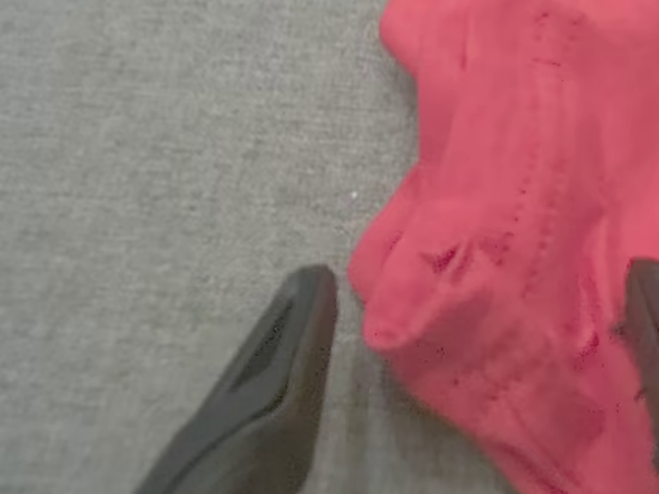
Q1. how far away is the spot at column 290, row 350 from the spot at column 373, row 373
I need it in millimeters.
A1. About 23 millimeters apart.

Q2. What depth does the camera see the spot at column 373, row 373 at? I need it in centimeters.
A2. That's 10.8 centimeters.

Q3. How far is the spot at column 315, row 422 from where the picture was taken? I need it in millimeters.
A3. It's about 88 millimeters away.

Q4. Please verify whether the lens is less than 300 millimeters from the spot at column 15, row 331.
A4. Yes

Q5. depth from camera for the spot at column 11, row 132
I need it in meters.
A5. 0.141 meters, roughly.

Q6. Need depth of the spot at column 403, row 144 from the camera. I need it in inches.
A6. It's roughly 5.1 inches from the lens.

